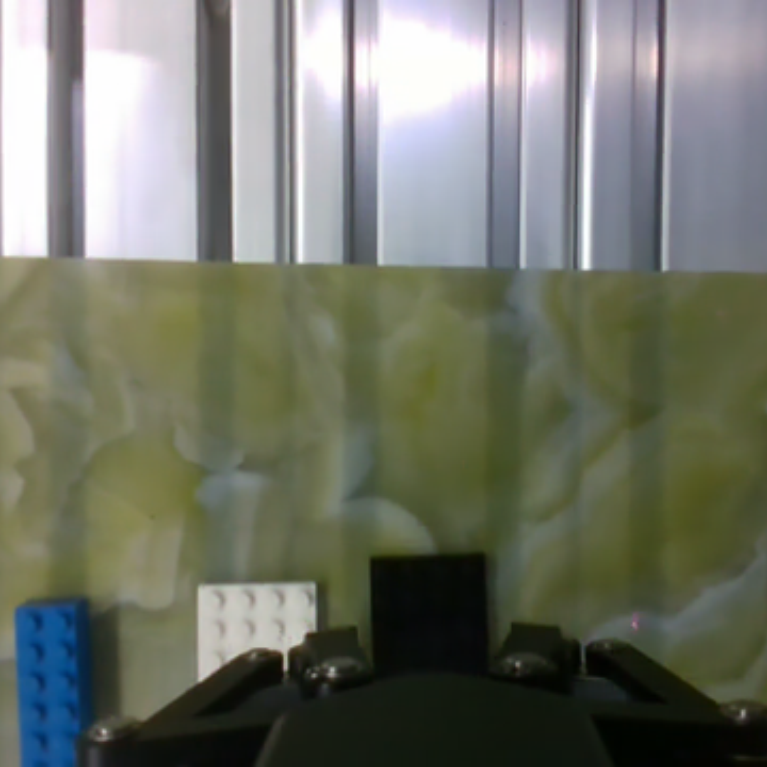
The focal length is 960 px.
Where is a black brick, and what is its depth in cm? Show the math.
Position in the image: (429, 597)
Opposite edges: (371, 615), (486, 615)
Size in the image = 486 - 371 = 115 px
Actual size ≈ 3.1 cm
Depth = focal length * actual size / size in the image = 960 * 3.1 / 115 = 25.9 cm
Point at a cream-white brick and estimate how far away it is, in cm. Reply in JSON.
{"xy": [258, 631], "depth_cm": 26.5}
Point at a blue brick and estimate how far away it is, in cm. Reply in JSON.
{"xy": [52, 680], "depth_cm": 25.7}
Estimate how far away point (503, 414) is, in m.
0.268
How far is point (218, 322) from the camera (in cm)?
26.6
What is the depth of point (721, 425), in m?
0.270
